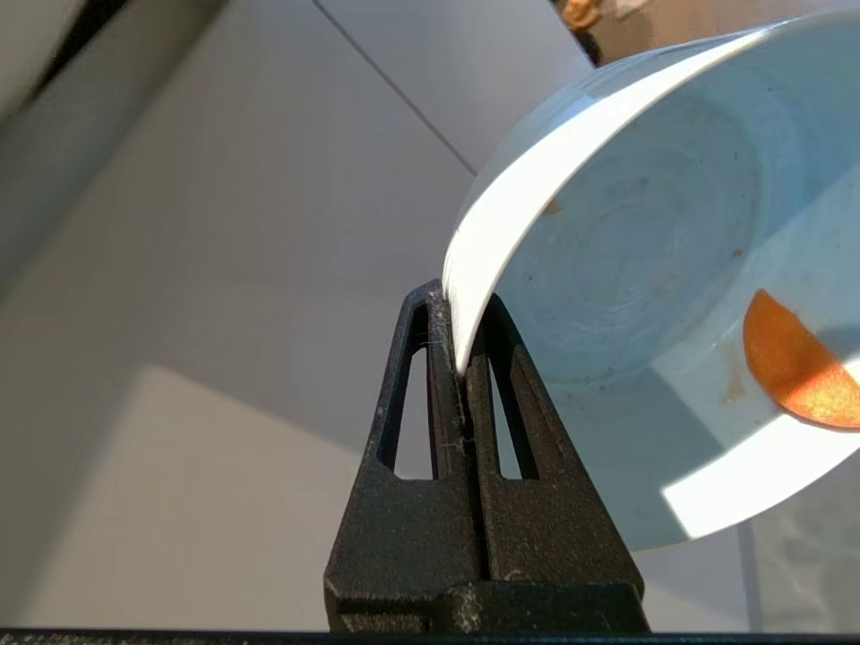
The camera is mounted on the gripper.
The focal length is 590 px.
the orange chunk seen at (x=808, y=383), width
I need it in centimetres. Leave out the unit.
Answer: 1.9
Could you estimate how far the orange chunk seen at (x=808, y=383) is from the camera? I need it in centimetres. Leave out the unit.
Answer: 16.2
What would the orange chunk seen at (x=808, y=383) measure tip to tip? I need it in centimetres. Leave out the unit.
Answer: 4.1
